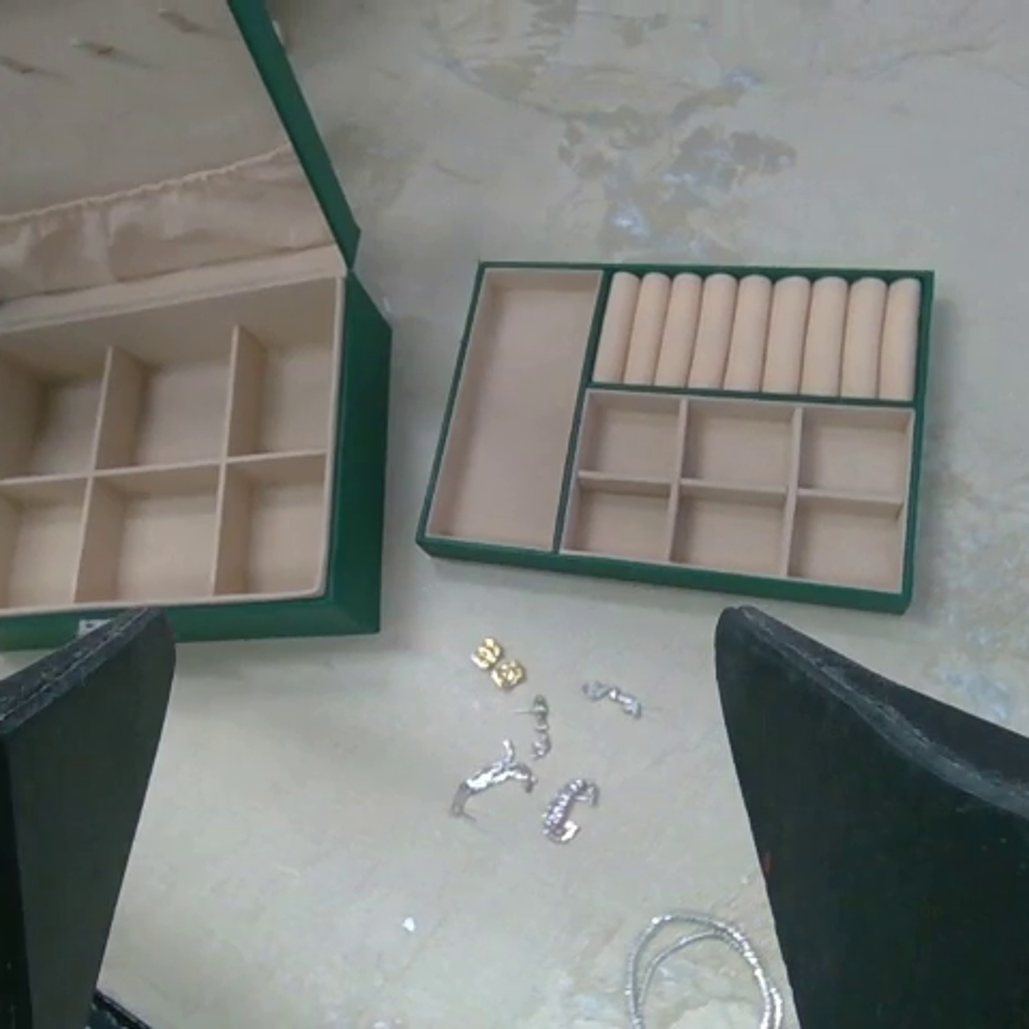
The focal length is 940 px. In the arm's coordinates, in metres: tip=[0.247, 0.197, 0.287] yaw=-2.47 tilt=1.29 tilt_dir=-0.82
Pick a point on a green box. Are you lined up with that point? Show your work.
Green box: pixel (725, 483)
Spot straight below the gripper: (635, 799)
Offset right in the image ≈ 0.053 m
Offset up in the image ≈ 0.137 m
Image right, in the arm's axes = (cos(yaw), sin(yaw)) = (cos(-2.47), sin(-2.47)) = (-0.783, -0.622)
Image up, in the arm's axes = (-sin(yaw), cos(yaw)) = (0.622, -0.783)
Move = offset right × image right + offset up × image up = 0.053 × (-0.783, -0.622) + 0.137 × (0.622, -0.783) = (0.044, -0.140) m
Target = tip + move = (0.247, 0.197) + (0.044, -0.140) = (0.291, 0.057) m
Length of the move = √(0.044² + (-0.140)²) = 0.147 m
Lined up (within 0.02 m)? 0.147 ≥ 0.02, so no
